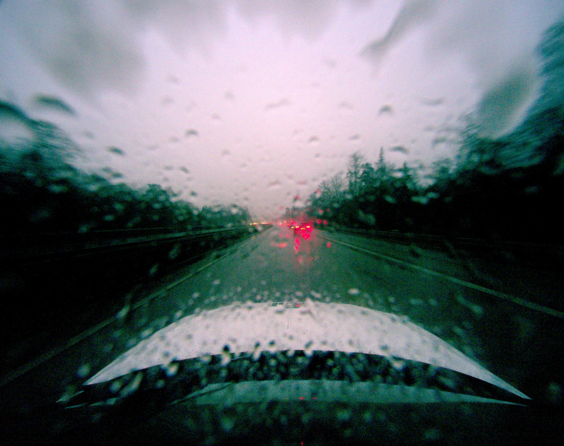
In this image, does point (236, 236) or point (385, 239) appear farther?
point (236, 236)

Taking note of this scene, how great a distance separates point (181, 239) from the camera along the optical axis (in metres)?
9.55

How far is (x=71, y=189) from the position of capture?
94.2 feet

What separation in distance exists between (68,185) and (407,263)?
4026cm

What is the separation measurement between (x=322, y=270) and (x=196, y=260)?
17.6ft

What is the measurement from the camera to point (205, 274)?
6210 millimetres

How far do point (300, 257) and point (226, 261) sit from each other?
3.10 metres

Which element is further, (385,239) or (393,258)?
(385,239)

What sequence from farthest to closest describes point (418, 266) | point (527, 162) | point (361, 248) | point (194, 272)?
point (527, 162) > point (361, 248) > point (418, 266) > point (194, 272)

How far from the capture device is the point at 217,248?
12.3 metres

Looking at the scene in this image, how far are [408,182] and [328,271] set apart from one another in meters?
56.7

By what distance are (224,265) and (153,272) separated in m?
2.11

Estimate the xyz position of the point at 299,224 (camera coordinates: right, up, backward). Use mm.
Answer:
(1502, -265, -23614)

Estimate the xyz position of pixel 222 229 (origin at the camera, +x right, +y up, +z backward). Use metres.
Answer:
(-5.37, -0.62, -17.78)

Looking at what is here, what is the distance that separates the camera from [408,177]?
178 ft

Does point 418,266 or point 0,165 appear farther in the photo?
point 0,165

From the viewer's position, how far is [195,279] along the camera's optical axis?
5.79 metres

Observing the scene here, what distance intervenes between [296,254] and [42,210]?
3729 cm

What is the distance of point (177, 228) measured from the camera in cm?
959

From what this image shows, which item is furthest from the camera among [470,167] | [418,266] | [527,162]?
[470,167]

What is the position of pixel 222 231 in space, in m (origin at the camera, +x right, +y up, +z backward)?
(-5.38, -0.79, -17.83)

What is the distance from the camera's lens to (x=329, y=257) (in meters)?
8.97

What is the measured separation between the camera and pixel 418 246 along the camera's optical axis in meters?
13.0
